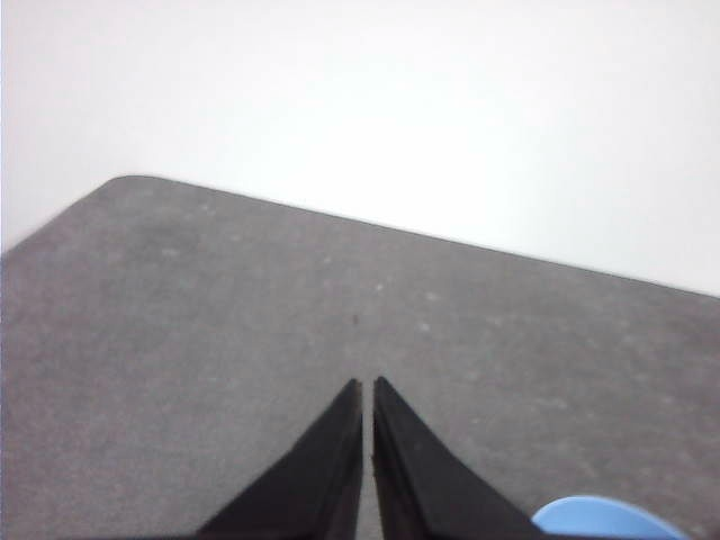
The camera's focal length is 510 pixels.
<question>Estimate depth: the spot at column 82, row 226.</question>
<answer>I'd estimate 57.0 centimeters.</answer>
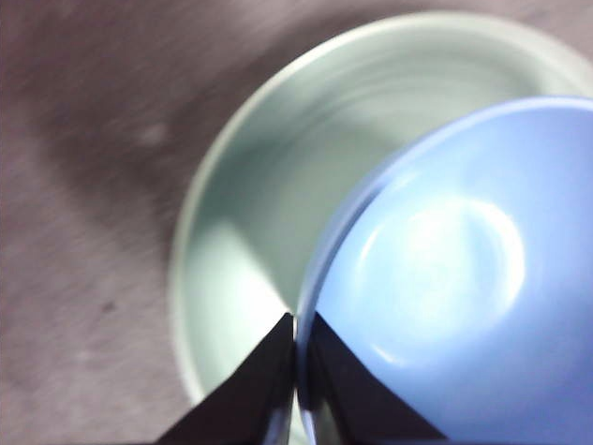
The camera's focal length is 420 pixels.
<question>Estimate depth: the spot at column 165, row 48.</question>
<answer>I'd estimate 16.3 centimeters.</answer>
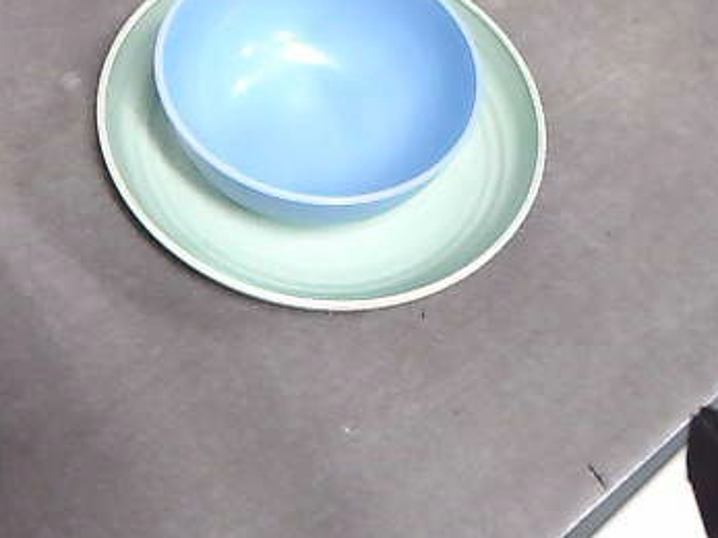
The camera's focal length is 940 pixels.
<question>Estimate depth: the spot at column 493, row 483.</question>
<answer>I'd estimate 37.4 centimeters.</answer>
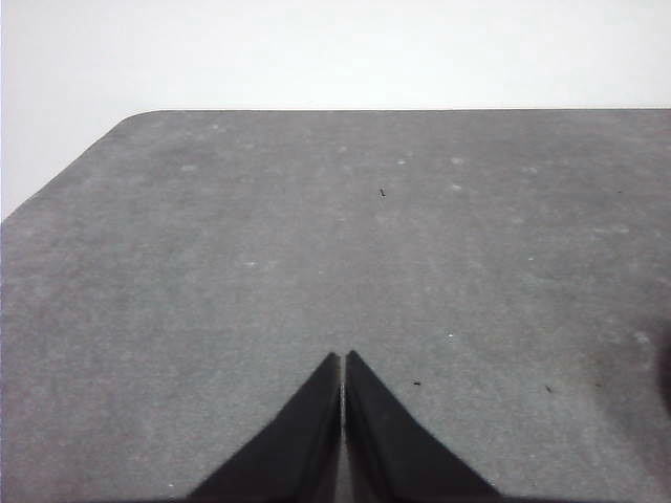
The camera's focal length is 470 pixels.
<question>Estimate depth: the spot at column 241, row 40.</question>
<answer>I'd estimate 64.9 centimeters.</answer>
